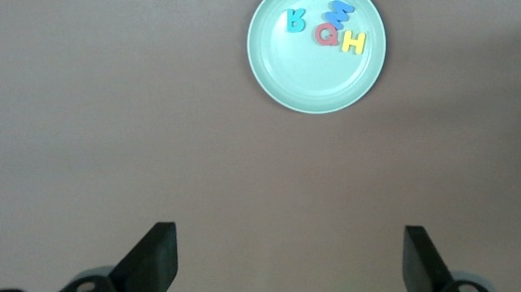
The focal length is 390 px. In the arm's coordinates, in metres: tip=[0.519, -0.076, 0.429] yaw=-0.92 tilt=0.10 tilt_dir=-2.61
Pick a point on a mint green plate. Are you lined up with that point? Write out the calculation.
Mint green plate: pixel (313, 77)
Going straight down, the gripper lands at: (311, 88)
Gap right in the image: about 0.004 m
Gap up in the image: about 0.016 m
Image right, in the arm's axes = (cos(yaw), sin(yaw)) = (cos(-0.92), sin(-0.92)) = (0.606, -0.796)
Image up, in the arm's axes = (-sin(yaw), cos(yaw)) = (0.796, 0.606)
Move = gap right * image right + gap up * image up = 0.004 * (0.606, -0.796) + 0.016 * (0.796, 0.606) = (0.015, 0.007) m
New position = tip + move = (0.519, -0.076) + (0.015, 0.007) = (0.534, -0.069) m
Length of the move = sqrt(0.015^2 + 0.007^2) = 0.017 m
Lined up (within 0.02 m)? 0.017 < 0.02, so yes
